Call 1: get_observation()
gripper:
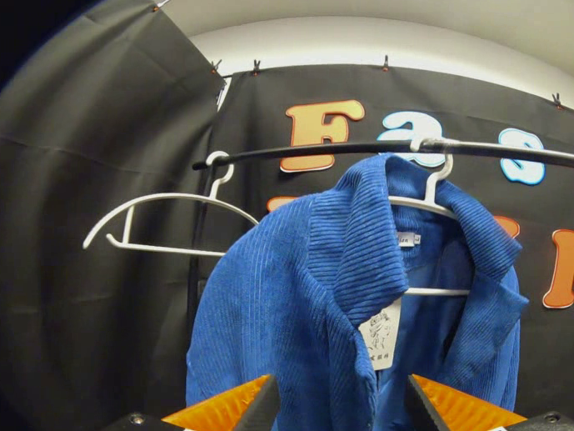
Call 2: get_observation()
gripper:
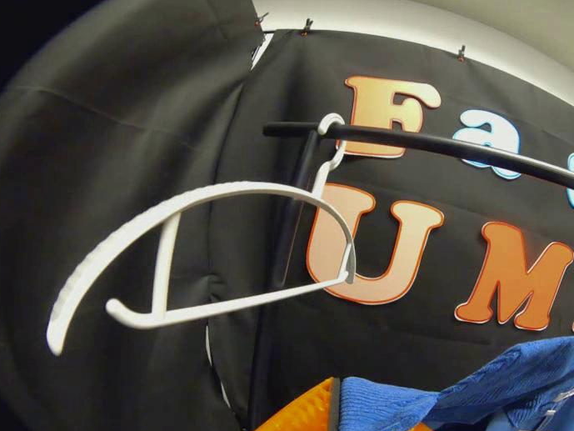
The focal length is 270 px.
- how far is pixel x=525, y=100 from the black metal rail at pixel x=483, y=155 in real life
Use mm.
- 813 millimetres
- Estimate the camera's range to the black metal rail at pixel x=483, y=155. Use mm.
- 172 millimetres
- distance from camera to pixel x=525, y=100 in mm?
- 542 millimetres
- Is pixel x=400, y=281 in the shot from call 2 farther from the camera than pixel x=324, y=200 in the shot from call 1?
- Yep
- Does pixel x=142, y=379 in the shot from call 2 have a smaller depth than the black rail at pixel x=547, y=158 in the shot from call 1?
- Nope
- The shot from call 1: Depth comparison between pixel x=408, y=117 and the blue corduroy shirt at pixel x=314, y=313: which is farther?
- Pixel x=408, y=117
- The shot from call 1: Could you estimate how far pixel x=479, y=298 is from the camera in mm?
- 208 millimetres
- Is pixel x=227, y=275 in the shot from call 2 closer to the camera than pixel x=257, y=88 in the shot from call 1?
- Yep
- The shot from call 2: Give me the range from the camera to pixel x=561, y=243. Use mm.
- 458 millimetres
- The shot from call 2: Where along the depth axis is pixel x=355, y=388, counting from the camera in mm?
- 99 millimetres
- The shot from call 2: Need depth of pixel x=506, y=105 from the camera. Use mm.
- 563 millimetres
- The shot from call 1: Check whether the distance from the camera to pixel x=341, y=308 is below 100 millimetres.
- Nope
